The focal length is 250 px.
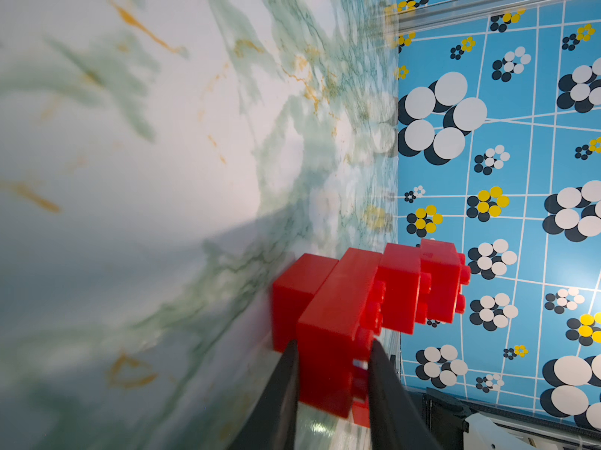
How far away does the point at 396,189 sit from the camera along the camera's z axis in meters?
0.645

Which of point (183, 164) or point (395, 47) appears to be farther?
point (395, 47)

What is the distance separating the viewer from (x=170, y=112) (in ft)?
0.219

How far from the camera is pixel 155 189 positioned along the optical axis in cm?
6.5

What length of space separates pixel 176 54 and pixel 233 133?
0.025m

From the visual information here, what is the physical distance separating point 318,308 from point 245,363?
3.4cm

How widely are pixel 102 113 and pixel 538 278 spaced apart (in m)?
0.864

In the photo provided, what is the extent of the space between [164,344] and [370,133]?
289mm

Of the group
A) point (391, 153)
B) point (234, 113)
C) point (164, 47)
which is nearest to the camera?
point (164, 47)

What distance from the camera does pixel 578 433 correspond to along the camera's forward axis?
1.992ft

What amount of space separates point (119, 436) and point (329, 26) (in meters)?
0.205

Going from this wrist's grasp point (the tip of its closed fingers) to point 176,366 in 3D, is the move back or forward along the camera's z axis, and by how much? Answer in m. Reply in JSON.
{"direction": "back", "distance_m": 0.024}

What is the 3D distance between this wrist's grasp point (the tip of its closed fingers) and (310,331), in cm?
1.9

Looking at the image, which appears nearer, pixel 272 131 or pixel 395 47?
pixel 272 131

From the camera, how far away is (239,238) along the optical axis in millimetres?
93

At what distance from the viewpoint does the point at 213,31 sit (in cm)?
7.7

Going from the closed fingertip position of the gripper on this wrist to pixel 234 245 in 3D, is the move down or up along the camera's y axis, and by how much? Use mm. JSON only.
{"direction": "up", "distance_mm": 39}

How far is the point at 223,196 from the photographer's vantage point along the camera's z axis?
0.085 metres

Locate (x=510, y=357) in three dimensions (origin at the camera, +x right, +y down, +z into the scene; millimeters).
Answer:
(591, 349, 662)

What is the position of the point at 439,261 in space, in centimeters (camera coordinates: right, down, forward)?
(7.1, 1.7, 12.3)

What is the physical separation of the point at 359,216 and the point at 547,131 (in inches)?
24.68

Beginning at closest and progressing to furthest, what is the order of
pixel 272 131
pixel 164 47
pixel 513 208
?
pixel 164 47 → pixel 272 131 → pixel 513 208

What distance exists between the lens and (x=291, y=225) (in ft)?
0.415

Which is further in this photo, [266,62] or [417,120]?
[417,120]

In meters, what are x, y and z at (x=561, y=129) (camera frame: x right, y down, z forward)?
(0.616, -0.211, 0.516)

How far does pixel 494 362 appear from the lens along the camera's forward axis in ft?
2.242

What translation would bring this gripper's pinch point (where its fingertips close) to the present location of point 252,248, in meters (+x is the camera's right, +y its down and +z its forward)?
(-0.029, -0.038, 0.002)
